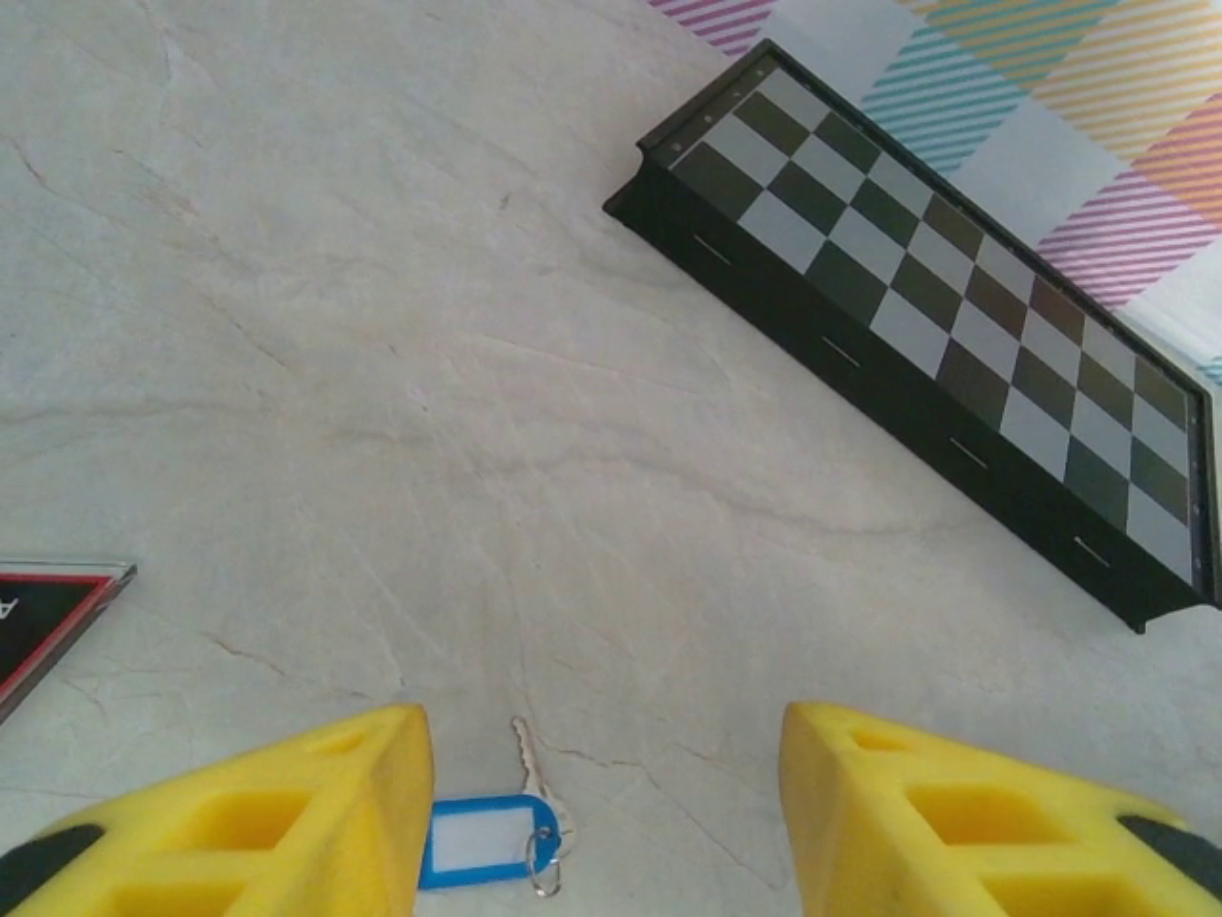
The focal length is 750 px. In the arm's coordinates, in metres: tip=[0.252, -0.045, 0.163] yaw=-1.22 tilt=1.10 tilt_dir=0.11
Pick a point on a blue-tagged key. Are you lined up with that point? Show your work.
Blue-tagged key: pixel (487, 841)
Going straight down, the gripper lands at: (371, 863)
Error right in the picture ≈ 0.032 m
Error up in the picture ≈ 0.006 m
Picture right, in the arm's axes = (cos(yaw), sin(yaw)) = (cos(-1.22), sin(-1.22)) = (0.344, -0.939)
Picture up, in the arm's axes = (-sin(yaw), cos(yaw)) = (0.939, 0.344)
Move = error right * picture right + error up * picture up = 0.032 * (0.344, -0.939) + 0.006 * (0.939, 0.344) = (0.017, -0.028) m
New position = tip + move = (0.252, -0.045) + (0.017, -0.028) = (0.269, -0.073) m
Distance to move = sqrt(0.017^2 + (-0.028)^2) = 0.033 m
Lined up (within 0.02 m)? 0.033 >= 0.02, so no
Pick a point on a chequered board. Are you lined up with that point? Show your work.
Chequered board: pixel (936, 325)
Going straight down, the gripper lands at: (371, 863)
Error right in the picture ≈ 0.229 m
Error up in the picture ≈ 0.243 m
Picture right, in the arm's axes = (cos(yaw), sin(yaw)) = (cos(-1.22), sin(-1.22)) = (0.344, -0.939)
Picture up, in the arm's axes = (-sin(yaw), cos(yaw)) = (0.939, 0.344)
Move = error right * picture right + error up * picture up = 0.229 * (0.344, -0.939) + 0.243 * (0.939, 0.344) = (0.307, -0.131) m
New position = tip + move = (0.252, -0.045) + (0.307, -0.131) = (0.559, -0.176) m
Distance to move = sqrt(0.307^2 + (-0.131)^2) = 0.334 m
Lined up (within 0.02 m)? 0.334 >= 0.02, so no
